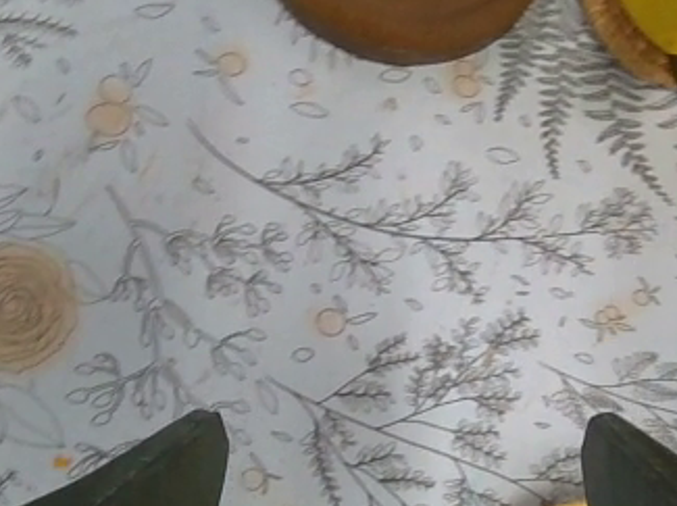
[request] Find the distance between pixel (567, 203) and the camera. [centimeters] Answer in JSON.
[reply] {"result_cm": 27.4}
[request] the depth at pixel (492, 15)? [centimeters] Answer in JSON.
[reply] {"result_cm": 27.4}
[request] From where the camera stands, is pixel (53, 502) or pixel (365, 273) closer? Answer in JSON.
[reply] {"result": "pixel (53, 502)"}
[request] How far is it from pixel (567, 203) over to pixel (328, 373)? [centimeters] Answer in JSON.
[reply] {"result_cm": 10.1}
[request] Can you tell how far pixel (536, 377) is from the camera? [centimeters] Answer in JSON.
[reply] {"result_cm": 26.1}
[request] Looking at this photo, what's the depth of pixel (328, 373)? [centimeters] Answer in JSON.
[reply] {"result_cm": 25.5}
